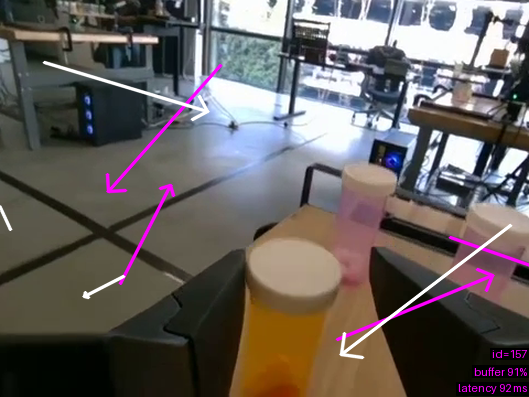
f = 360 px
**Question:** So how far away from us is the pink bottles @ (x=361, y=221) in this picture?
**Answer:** It's roughly 0.18 m from the lens.

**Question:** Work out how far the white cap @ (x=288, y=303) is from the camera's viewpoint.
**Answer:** Looks like 0.09 m.

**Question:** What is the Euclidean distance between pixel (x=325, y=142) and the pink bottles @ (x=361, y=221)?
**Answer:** roughly 3.60 m

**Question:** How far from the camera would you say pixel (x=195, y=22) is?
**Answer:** The depth is 3.70 m.

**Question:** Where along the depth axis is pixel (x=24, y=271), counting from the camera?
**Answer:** 1.54 m or so.

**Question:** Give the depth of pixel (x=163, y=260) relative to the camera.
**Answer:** About 1.70 m from the camera.

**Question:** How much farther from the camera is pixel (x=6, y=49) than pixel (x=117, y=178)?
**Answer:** Around 0.50 m deeper.

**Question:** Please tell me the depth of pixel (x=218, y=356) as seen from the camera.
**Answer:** I'd say 0.07 m.

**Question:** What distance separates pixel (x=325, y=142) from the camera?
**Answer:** Estimated at 3.68 m.

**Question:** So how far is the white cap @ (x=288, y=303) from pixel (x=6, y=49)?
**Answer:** It's about 3.77 m.

